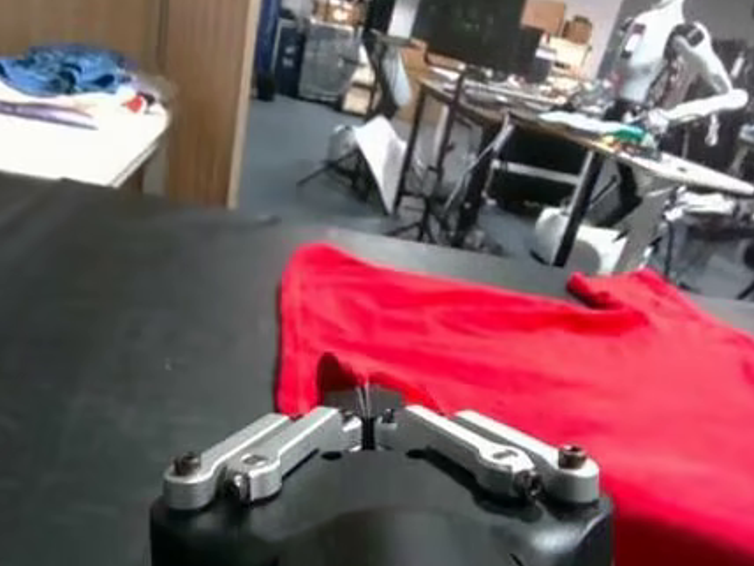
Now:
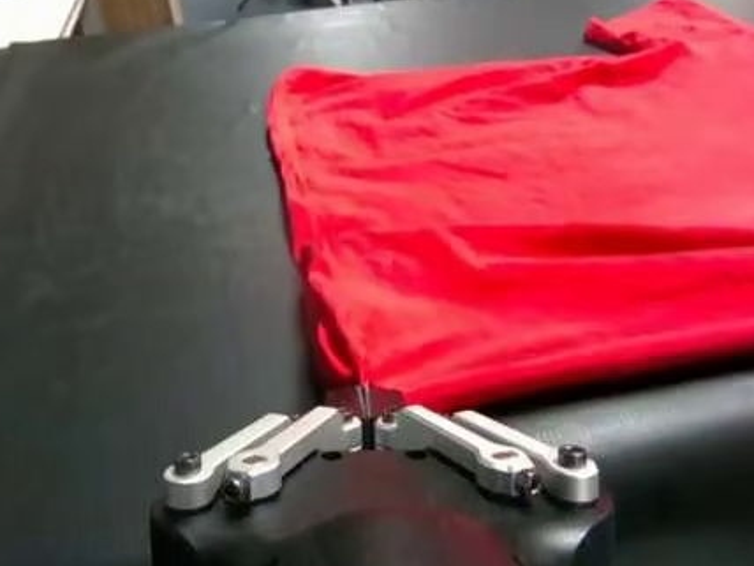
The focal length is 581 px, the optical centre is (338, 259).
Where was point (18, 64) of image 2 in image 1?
[59, 199]
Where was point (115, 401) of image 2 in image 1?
out of view
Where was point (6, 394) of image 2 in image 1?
out of view
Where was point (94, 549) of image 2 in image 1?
out of view
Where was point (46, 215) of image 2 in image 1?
out of view
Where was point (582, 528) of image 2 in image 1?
on the gripper
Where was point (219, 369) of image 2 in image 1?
out of view
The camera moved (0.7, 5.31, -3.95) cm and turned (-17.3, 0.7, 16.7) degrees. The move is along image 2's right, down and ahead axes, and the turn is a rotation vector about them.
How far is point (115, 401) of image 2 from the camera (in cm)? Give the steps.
Same point in image 1: out of view, so can't triangulate
Depth ~ 25.3 cm
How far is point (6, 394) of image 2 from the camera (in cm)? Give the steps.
Same point in image 1: out of view, so can't triangulate
Depth ~ 25.8 cm
